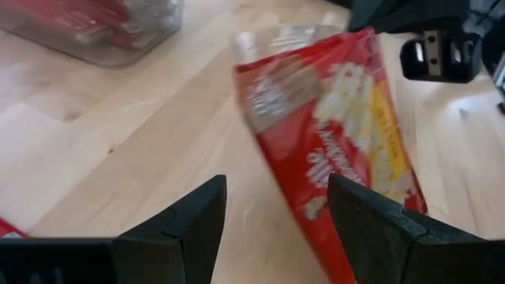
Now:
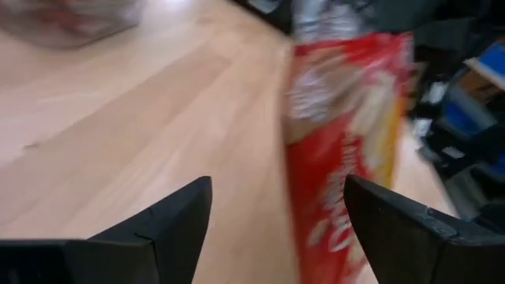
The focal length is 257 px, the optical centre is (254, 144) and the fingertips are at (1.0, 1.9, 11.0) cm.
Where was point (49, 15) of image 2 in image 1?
[109, 41]
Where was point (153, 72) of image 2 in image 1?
[195, 72]
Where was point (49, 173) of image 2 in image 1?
[123, 172]
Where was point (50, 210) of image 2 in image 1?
[125, 202]
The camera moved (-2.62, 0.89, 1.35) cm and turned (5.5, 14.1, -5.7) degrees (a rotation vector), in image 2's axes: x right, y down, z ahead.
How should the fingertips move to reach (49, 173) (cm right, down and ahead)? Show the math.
Same point in image 1: (123, 172)
Lens distortion: small
Without the rotation = (123, 172) rotated by (-5.5, -14.1, 5.7) degrees = (23, 186)
Parallax in x = 23 - 49 = -26 px
Pixels from centre = 23 - 254 = -231 px
Depth = (focal length * move right - pixels from centre * move ahead) / parallax = (257 * (-2.62) - (-231) * 1.35) / (-26) = (-673.34 - (-311.85)) / (-26) = -361.49 / (-26) = 13.9 cm
Right of the camera ~ -11.3 cm
Down from the camera ~ 1.6 cm
From the fingertips = (right, down, depth) - fingertips = (-11.3, 1.6, 13.9) - (1.0, 1.9, 11.0) = (-12.3, -0.3, 2.9) cm
Is that point where the fingertips would close? no
